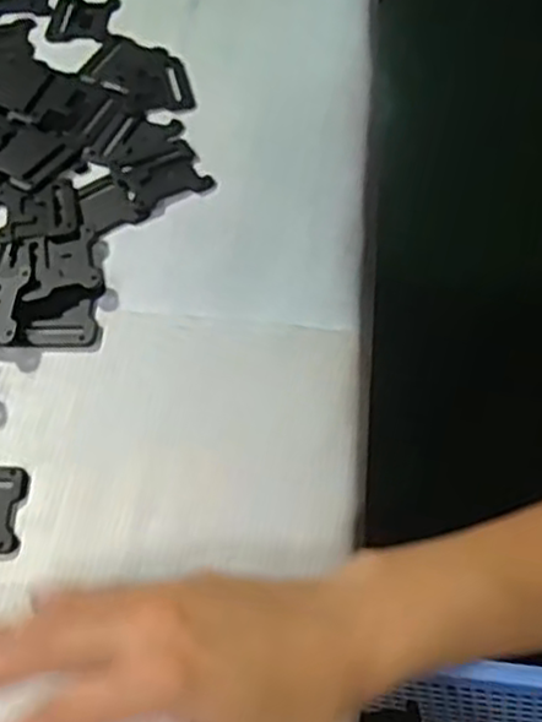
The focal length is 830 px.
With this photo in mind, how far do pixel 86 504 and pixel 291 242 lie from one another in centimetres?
19.5

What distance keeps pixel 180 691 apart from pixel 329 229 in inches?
11.88

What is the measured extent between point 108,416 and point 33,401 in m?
0.041

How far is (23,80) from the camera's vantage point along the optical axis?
0.573 m

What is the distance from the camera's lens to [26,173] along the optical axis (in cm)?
51.4

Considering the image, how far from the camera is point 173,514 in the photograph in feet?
1.262

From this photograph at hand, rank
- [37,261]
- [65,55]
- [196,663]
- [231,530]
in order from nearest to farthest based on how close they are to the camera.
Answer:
[196,663]
[231,530]
[37,261]
[65,55]

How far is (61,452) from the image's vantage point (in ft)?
1.338

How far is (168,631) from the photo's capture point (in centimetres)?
27.6

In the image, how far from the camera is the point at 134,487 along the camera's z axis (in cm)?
39.5

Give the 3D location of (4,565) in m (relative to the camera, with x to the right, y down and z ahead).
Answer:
(-0.120, 0.093, 0.374)

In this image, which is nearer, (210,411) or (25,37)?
(210,411)

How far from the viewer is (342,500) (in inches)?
15.14

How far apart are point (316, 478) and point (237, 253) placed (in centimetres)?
15.4

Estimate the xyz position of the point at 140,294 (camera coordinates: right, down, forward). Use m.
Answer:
(-0.071, -0.035, 0.463)

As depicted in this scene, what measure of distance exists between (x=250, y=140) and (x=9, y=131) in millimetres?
151

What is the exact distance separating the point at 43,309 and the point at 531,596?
28.8cm

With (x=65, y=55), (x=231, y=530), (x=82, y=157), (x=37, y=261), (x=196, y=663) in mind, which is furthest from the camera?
(x=65, y=55)

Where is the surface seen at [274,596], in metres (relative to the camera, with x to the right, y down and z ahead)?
(0.001, 0.086, 0.296)

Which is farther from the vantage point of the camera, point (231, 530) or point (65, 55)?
point (65, 55)

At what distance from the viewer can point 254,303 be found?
45.5 centimetres

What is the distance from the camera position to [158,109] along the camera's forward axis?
1.814 feet

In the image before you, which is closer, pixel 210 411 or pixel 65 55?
pixel 210 411
